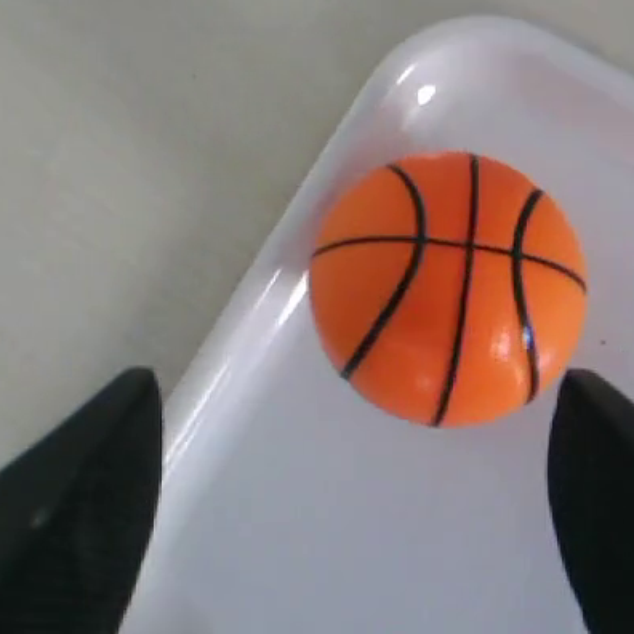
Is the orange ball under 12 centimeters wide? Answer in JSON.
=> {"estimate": true}
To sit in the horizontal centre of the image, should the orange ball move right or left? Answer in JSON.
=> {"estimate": "left"}
